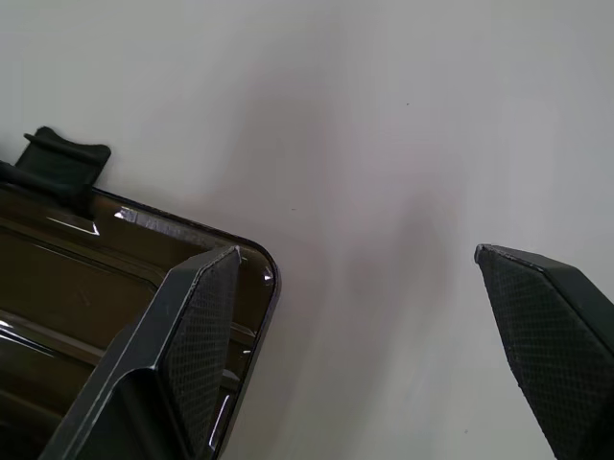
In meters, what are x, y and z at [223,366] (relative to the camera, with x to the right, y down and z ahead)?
(-0.018, 0.031, 0.085)

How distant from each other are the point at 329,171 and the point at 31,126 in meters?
0.131

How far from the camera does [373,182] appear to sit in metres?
0.152

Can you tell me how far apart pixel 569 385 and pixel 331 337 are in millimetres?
83

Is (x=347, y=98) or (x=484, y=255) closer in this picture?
(x=484, y=255)

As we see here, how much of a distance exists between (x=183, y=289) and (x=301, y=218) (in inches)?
3.41

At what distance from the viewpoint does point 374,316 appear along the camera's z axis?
0.459ft

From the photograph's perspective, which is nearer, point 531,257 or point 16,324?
point 531,257

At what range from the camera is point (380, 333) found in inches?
5.45

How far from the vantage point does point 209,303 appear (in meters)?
0.076

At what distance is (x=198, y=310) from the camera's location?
0.069 meters

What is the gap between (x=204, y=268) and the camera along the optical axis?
0.076 metres

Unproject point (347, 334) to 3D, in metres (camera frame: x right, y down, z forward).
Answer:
(0.017, 0.039, 0.139)

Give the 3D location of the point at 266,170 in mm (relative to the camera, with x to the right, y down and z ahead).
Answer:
(-15, -25, 156)

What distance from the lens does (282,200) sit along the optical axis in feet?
0.502

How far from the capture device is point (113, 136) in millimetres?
162

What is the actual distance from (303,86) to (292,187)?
4.6 centimetres

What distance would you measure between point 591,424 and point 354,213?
101 mm

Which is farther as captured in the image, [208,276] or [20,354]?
[20,354]

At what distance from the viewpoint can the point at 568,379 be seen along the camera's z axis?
0.065 m

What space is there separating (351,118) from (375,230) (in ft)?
0.161
